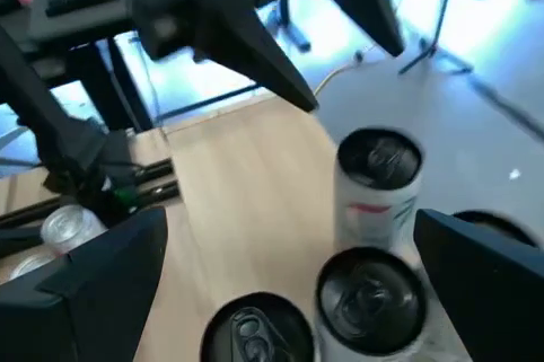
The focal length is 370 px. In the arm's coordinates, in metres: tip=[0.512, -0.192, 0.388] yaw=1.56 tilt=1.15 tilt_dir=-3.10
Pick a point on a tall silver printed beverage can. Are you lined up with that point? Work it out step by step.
Tall silver printed beverage can: pixel (379, 158)
Where the gripper would land if it went straight down: (309, 328)
Gap right in the picture ≈ 0.054 m
Gap up in the picture ≈ 0.100 m
Picture right, in the arm's axes = (cos(yaw), sin(yaw)) = (cos(1.56), sin(1.56)) = (0.011, 1.000)
Picture up, in the arm's axes = (-sin(yaw), cos(yaw)) = (-1.000, 0.011)
Move = gap right · picture right + gap up · picture up = 0.054 · (0.011, 1.000) + 0.100 · (-1.000, 0.011) = (-0.099, 0.055) m
New position = tip + move = (0.512, -0.192) + (-0.099, 0.055) = (0.413, -0.137) m
Distance to move = √((-0.099)² + 0.055²) = 0.113 m
Lined up (within 0.02 m)? 0.113 ≥ 0.02, so no
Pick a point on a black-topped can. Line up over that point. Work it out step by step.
Black-topped can: pixel (369, 296)
Where the gripper would land if it went straight down: (309, 328)
Gap right in the picture ≈ 0.031 m
Gap up in the picture ≈ 0.013 m
Picture right, in the arm's axes = (cos(yaw), sin(yaw)) = (cos(1.56), sin(1.56)) = (0.011, 1.000)
Picture up, in the arm's axes = (-sin(yaw), cos(yaw)) = (-1.000, 0.011)
Move = gap right · picture right + gap up · picture up = 0.031 · (0.011, 1.000) + 0.013 · (-1.000, 0.011) = (-0.013, 0.031) m
New position = tip + move = (0.512, -0.192) + (-0.013, 0.031) = (0.499, -0.161) m
Distance to move = √((-0.013)² + 0.031²) = 0.034 m
Lined up before the move (within 0.02 m)? 0.034 ≥ 0.02, so no
